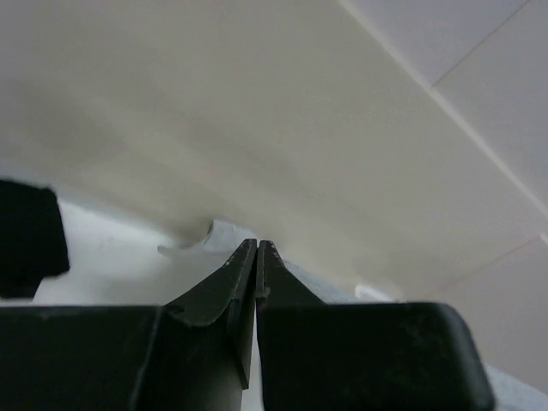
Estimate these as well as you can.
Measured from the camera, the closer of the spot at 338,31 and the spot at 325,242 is the spot at 338,31.
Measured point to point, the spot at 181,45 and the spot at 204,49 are 3.3 centimeters apart.
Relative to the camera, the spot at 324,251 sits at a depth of 82.1 centimeters.
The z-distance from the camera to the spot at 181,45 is 47.0 centimeters.
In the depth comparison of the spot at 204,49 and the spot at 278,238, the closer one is the spot at 204,49.
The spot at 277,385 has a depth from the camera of 2.9 centimeters.
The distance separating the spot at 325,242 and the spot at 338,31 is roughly 46.8 centimeters.
